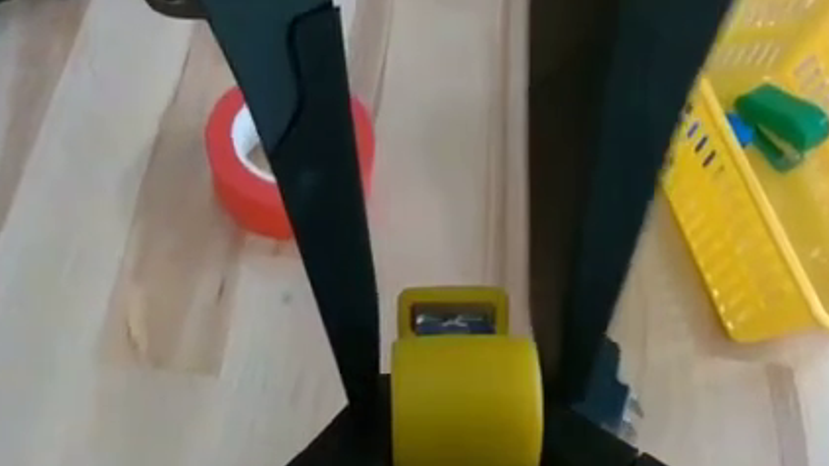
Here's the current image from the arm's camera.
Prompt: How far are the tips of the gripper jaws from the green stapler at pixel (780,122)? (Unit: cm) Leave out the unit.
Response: 25.7

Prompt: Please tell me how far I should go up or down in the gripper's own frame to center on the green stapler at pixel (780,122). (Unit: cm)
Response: up 3.0

